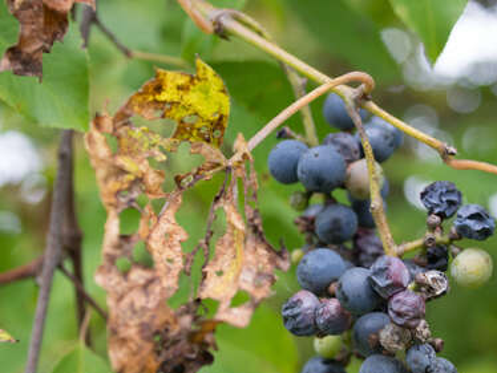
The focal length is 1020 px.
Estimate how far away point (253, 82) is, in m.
0.284
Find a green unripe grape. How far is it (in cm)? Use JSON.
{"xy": [472, 267], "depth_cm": 20.9}
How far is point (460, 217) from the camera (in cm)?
21.1
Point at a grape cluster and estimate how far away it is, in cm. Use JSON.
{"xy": [367, 275], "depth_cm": 20.5}
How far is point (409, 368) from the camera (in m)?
0.203
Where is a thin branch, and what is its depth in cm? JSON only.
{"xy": [45, 290], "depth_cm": 26.1}
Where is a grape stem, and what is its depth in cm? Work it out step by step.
Location: (307, 101)
Endpoints: (247, 144), (366, 73)
Apparent span = √((366 - 247)² + (144 - 73)²) = 139 px
Real span ≈ 2.8 cm
Depth = focal length · real span / apparent span = 1020 · 2.8 / 139 = 20.5 cm
